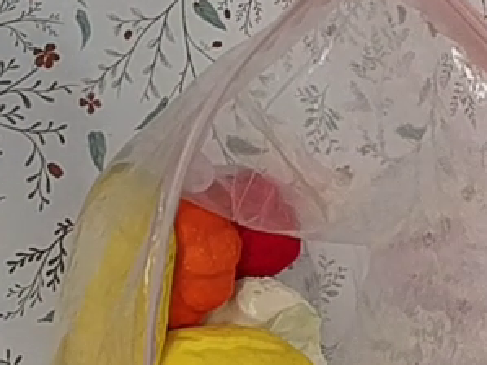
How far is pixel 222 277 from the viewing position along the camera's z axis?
275 mm

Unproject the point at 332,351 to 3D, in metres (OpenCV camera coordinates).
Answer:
(0.071, 0.129, 0.412)

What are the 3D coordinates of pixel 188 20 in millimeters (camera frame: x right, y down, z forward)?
(-41, -125, 417)

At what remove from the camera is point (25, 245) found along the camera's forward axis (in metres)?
0.331

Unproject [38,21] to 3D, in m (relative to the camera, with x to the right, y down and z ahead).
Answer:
(-0.145, -0.114, 0.364)

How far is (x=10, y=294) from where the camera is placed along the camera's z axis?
0.320 meters

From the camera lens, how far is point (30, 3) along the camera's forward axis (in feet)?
1.192

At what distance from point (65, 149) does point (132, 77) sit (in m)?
0.074

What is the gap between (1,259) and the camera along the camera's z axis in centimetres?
32.2

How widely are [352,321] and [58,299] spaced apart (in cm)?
22.2

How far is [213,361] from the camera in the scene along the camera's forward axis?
245mm

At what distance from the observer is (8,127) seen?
1.116 feet

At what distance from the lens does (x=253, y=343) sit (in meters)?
0.255

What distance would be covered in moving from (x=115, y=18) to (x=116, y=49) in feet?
0.084

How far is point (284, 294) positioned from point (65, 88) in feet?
0.654

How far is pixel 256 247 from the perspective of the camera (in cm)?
31.9
